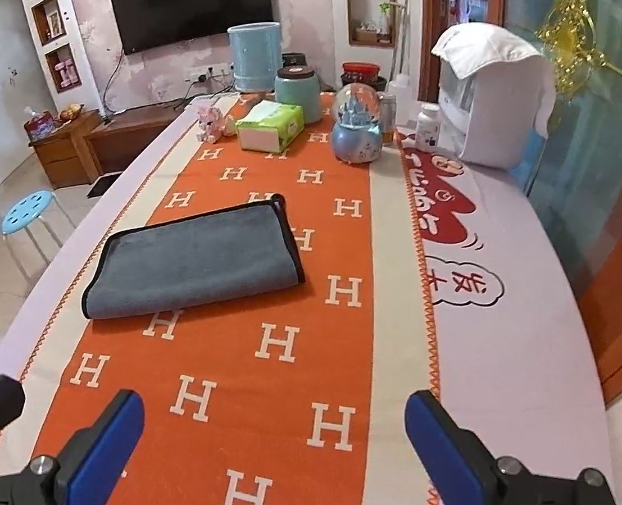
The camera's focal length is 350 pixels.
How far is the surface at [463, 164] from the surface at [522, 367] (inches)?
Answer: I'd say 18.5 inches.
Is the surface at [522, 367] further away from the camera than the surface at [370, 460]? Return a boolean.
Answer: True
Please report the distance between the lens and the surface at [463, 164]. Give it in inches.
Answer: Roughly 26.6 inches from the viewpoint.
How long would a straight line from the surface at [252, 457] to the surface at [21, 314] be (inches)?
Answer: That's roughly 17.4 inches.
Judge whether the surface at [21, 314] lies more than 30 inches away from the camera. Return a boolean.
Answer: False
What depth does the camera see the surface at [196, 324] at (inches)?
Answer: I'd estimate 15.4 inches.
